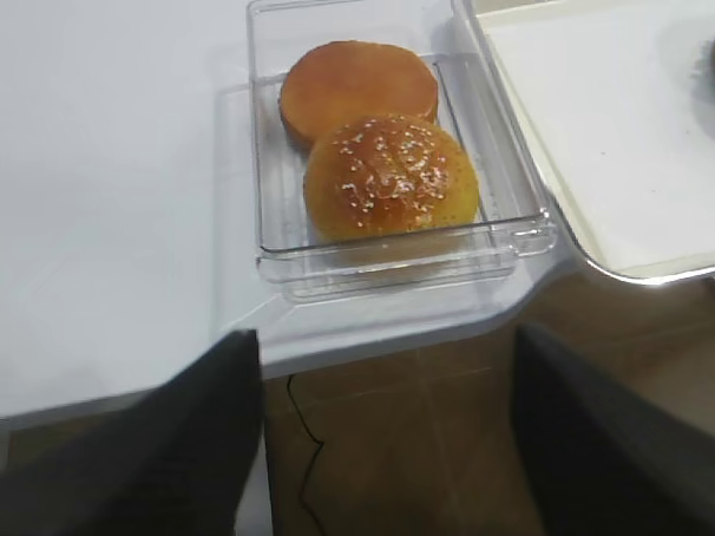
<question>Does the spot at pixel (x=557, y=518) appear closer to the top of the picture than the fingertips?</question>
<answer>no</answer>
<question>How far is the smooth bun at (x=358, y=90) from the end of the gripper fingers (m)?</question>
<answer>roughly 0.258 metres</answer>
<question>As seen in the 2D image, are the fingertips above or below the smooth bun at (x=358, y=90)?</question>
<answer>below</answer>
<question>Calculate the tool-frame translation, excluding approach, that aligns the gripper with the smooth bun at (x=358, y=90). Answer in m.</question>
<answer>0.011 metres left and 0.037 metres up</answer>
